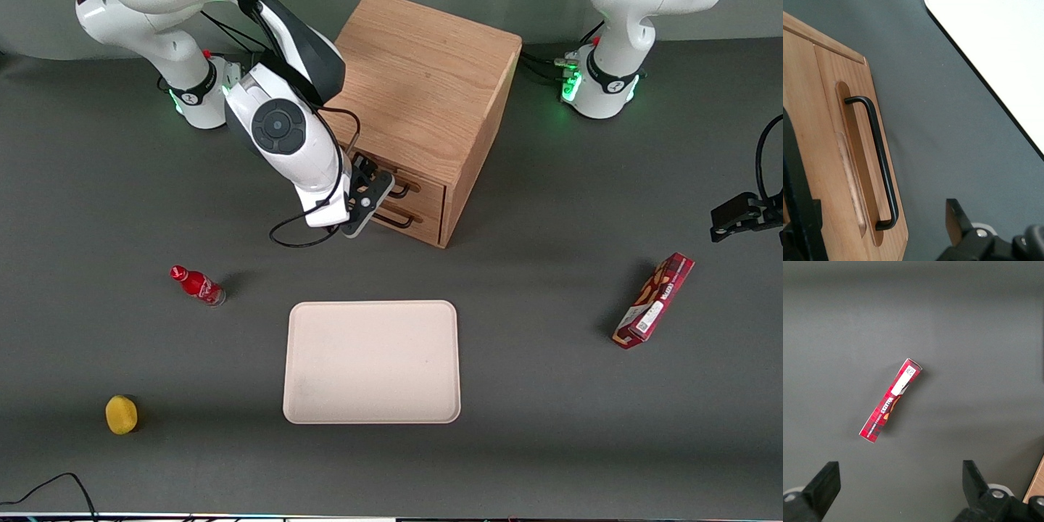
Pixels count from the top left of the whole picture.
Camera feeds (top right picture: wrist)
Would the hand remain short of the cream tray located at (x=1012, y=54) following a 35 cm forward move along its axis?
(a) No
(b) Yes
(a)
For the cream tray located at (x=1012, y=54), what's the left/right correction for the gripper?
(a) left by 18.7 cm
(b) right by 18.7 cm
(b)
